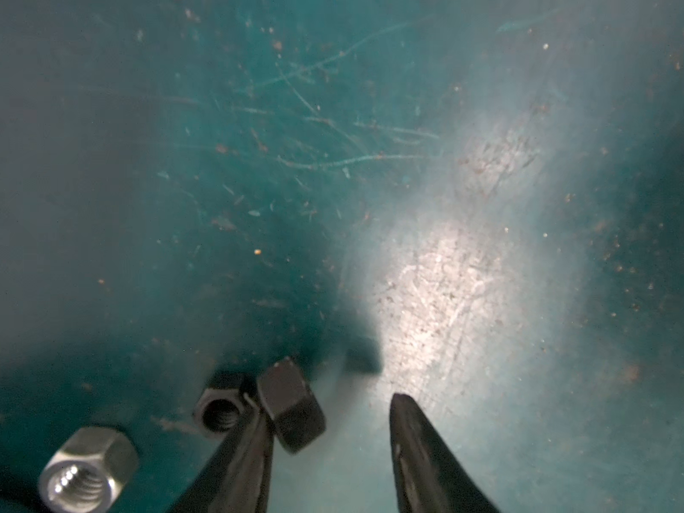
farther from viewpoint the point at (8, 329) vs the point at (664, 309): the point at (664, 309)
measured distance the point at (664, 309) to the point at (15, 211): 22.1 centimetres
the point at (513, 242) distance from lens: 9.9 centimetres
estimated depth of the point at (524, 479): 12.5 centimetres
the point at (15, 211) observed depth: 8.0 centimetres
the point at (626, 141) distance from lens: 9.5 centimetres
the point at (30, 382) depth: 9.3 centimetres
